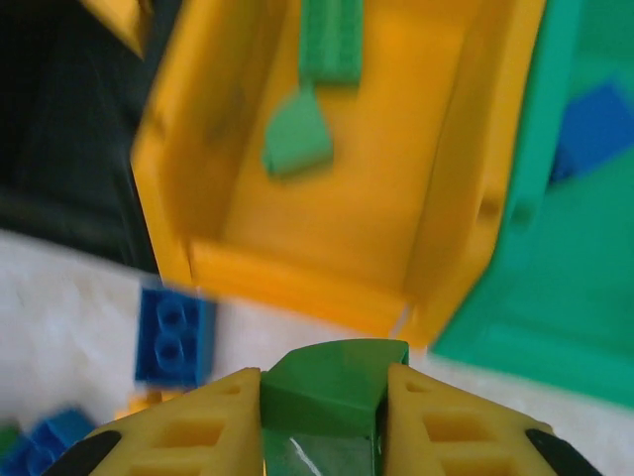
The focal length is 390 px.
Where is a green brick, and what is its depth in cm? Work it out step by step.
Location: (335, 382)
Edges: (261, 407), (384, 407)
Apparent size = 384 − 261 = 123 px
Real size ≈ 2.4 cm
Distance from the camera = focal length × real size ÷ apparent size = 390 × 2.4 ÷ 123 = 7.6 cm
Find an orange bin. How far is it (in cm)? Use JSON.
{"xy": [297, 283], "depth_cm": 15.9}
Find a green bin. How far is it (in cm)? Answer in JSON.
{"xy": [555, 297], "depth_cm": 19.4}
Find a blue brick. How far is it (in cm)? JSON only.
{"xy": [594, 129], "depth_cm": 17.0}
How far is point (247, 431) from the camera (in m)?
0.07
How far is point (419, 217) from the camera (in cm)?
20.0
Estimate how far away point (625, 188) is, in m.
0.20
